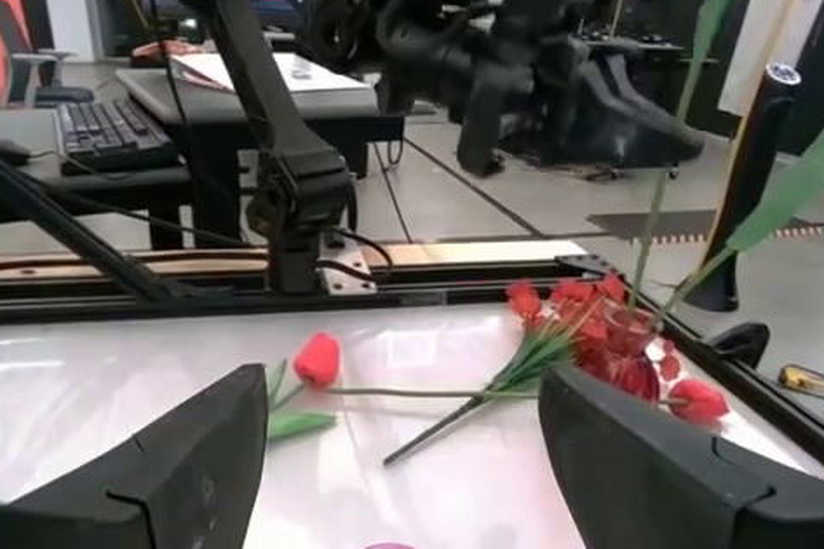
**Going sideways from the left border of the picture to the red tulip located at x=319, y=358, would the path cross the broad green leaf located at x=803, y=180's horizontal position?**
No

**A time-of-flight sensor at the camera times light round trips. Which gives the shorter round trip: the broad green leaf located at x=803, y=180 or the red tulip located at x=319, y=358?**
The broad green leaf

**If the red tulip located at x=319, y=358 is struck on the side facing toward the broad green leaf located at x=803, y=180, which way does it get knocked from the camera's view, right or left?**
Left

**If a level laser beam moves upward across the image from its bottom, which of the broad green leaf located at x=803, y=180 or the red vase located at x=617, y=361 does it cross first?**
The red vase

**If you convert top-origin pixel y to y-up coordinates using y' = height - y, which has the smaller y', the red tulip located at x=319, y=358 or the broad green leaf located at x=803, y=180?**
The red tulip

